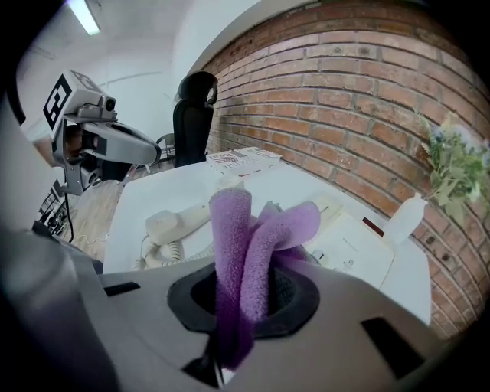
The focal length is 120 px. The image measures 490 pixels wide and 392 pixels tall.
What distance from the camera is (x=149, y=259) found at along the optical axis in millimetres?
116

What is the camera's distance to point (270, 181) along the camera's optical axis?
1.133ft

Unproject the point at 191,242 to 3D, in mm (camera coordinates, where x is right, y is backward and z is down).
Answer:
(-86, -164, 75)

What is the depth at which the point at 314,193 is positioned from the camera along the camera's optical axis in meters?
0.30

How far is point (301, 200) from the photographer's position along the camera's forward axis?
273 mm

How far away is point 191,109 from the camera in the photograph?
42.8 centimetres

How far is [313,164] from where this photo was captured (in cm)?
38.3

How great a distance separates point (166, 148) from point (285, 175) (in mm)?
2890

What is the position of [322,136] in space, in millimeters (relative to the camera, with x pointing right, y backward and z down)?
(253, -319, -197)

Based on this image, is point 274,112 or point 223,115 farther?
point 223,115

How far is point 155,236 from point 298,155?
0.49 metres

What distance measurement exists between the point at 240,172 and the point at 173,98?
3.31 m

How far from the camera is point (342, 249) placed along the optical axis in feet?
0.34

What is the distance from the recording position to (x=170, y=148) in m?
2.31

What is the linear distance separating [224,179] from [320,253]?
0.21 meters

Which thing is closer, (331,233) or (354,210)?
(331,233)

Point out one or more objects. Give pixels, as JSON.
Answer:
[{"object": "purple cloth", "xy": [245, 246]}]

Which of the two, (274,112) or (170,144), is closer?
(274,112)
